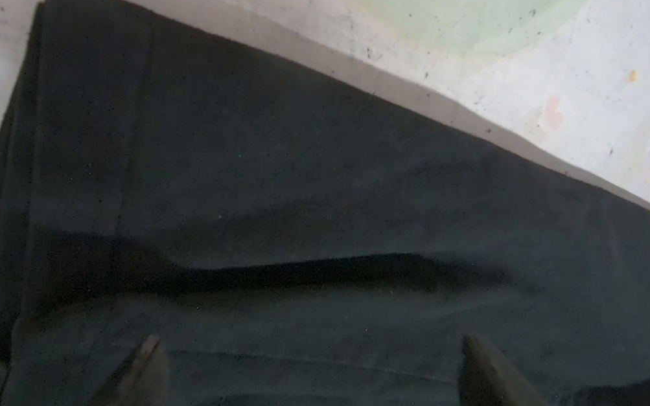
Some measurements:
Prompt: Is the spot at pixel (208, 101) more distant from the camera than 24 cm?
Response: No

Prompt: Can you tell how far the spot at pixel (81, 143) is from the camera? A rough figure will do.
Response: 12 cm

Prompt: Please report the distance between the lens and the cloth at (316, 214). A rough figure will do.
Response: 16 cm

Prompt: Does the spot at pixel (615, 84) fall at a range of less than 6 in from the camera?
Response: No

